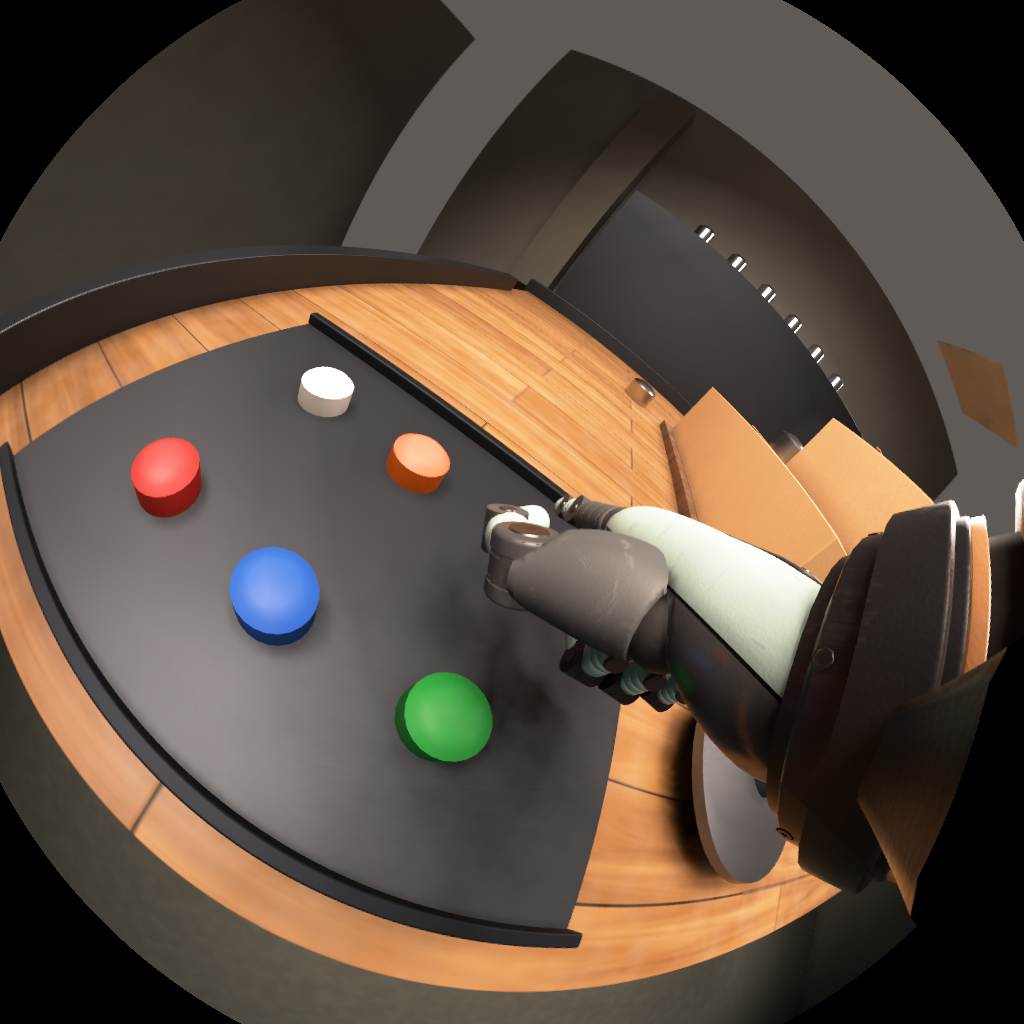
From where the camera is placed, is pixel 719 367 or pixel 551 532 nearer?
pixel 551 532

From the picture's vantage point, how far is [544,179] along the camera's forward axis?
1.420m

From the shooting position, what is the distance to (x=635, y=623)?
69 mm

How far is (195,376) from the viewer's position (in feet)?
0.526

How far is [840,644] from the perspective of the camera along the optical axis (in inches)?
1.09

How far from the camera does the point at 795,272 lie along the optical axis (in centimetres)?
123.8

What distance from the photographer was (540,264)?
1.578m

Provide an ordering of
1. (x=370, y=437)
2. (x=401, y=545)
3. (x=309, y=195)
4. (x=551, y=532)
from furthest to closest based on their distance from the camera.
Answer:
(x=309, y=195), (x=370, y=437), (x=401, y=545), (x=551, y=532)

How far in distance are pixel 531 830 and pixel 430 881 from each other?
55mm

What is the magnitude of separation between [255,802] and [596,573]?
147mm

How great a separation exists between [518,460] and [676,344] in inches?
66.26

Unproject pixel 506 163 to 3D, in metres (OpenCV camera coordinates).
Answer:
(-0.034, -2.167, 1.398)

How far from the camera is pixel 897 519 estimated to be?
0.094 feet

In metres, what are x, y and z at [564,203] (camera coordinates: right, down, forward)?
(0.280, -1.648, 1.337)

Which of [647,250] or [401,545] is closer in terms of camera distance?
[401,545]

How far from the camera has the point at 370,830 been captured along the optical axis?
0.088 meters

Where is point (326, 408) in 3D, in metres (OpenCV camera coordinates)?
(-0.126, -0.071, 0.208)

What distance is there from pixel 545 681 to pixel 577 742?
1.63 inches

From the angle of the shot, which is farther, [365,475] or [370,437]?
[370,437]

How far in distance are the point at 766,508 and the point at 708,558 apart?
464 mm

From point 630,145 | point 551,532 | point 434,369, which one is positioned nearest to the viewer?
point 551,532

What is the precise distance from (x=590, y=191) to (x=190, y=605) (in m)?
2.154

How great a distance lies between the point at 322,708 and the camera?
11.2 cm
